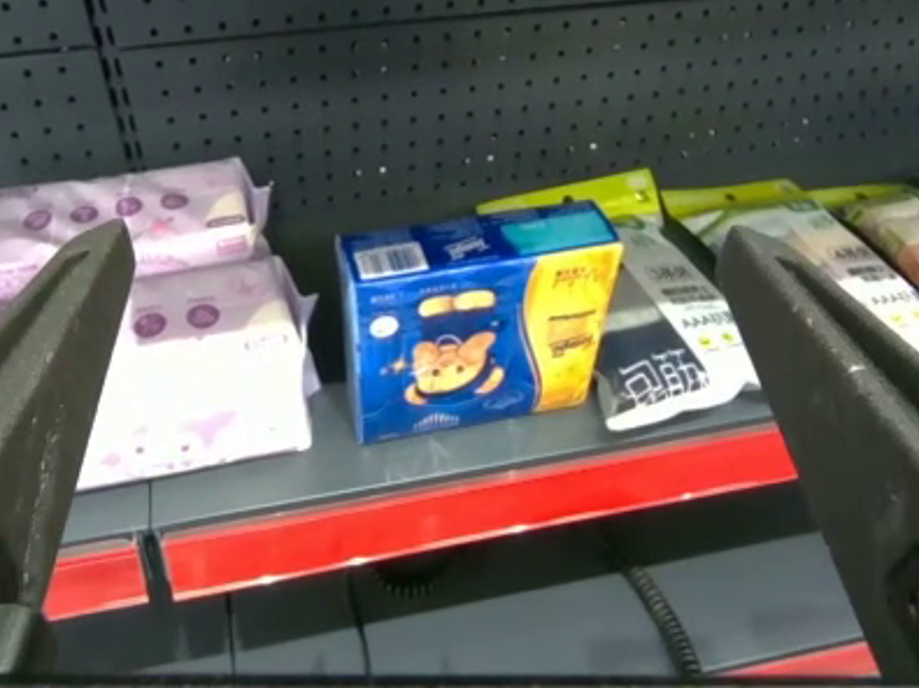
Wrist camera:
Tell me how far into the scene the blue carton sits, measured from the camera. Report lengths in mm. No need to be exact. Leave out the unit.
450
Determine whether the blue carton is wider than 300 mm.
No
